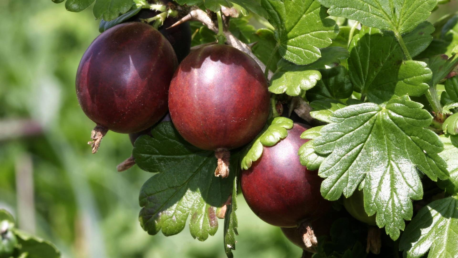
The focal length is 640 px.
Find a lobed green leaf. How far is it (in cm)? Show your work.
Location: (380, 157)
Edge pixels: (332, 114), (422, 195)
Size in pixels = √((422 − 332)² + (195 − 114)²) = 121 px
Physical size ≈ 2.2 cm
Distance from the camera = focal length × physical size ÷ size in pixels = 640 × 2.2 ÷ 121 = 11.6 cm
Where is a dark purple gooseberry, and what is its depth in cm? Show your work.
Location: (219, 100)
Edge pixels: (216, 44), (223, 176)
Size in pixels = √((223 − 216)² + (176 − 44)²) = 132 px
Physical size ≈ 2.5 cm
Distance from the camera = focal length × physical size ÷ size in pixels = 640 × 2.5 ÷ 132 = 12.1 cm
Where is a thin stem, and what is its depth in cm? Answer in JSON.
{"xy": [270, 61], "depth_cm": 13.0}
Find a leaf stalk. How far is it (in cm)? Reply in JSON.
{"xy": [220, 29], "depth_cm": 12.8}
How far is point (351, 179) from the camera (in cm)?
11.6
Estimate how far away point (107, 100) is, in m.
0.124
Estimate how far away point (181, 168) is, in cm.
13.8
